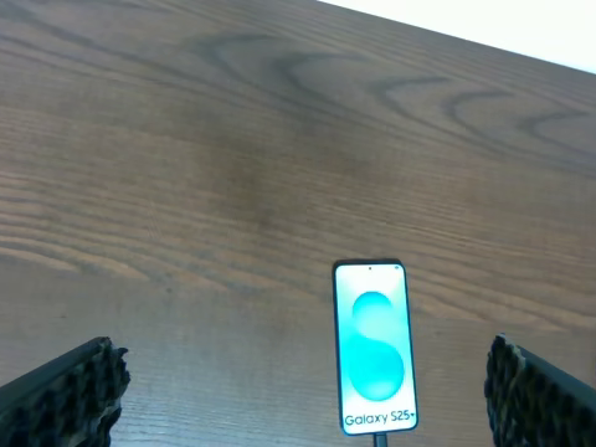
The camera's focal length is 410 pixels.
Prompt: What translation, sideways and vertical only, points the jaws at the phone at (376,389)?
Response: Right: 63 mm, then down: 235 mm.

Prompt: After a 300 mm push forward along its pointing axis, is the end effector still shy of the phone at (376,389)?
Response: No.

